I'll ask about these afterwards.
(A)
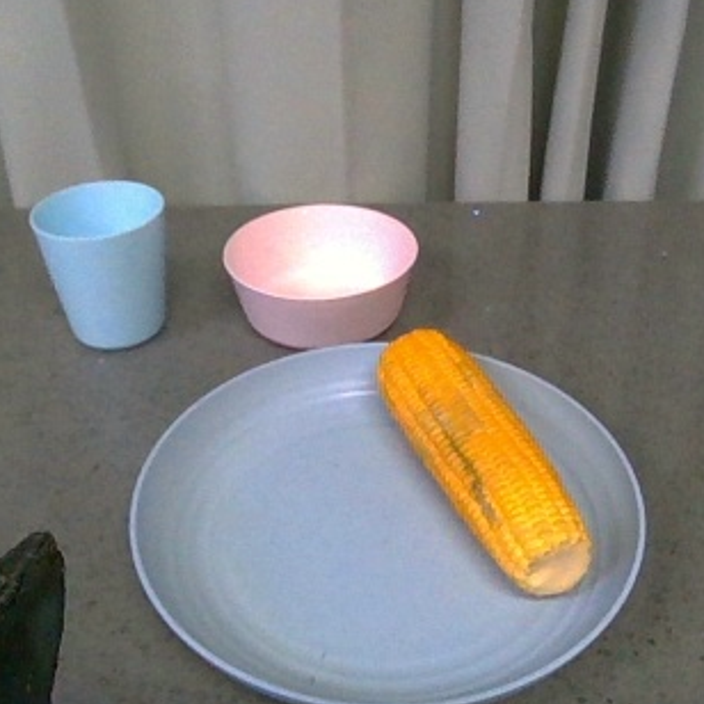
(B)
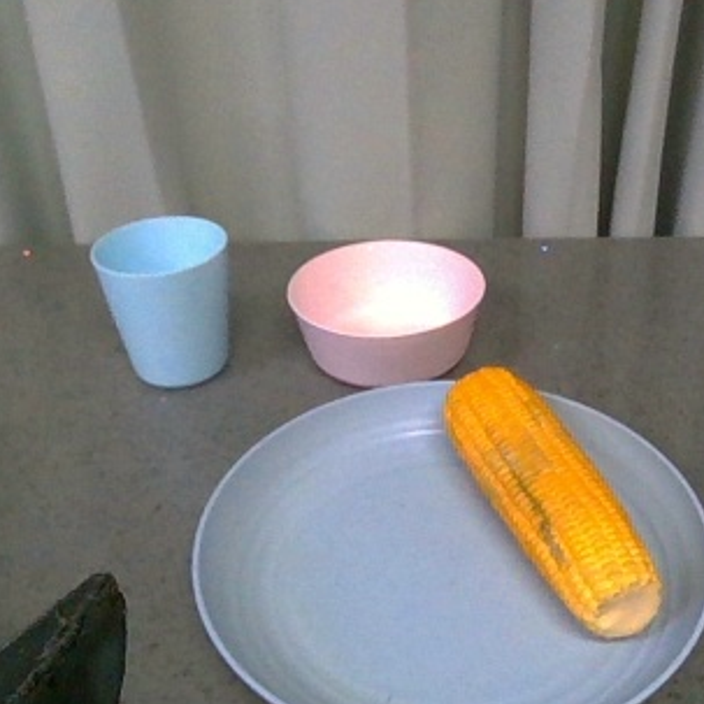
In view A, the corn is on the right.
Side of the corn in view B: right.
